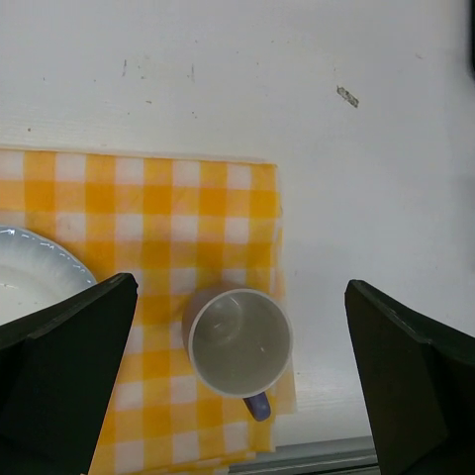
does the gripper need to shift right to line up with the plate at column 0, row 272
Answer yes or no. no
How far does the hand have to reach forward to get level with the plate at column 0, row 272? Close to 94 mm.
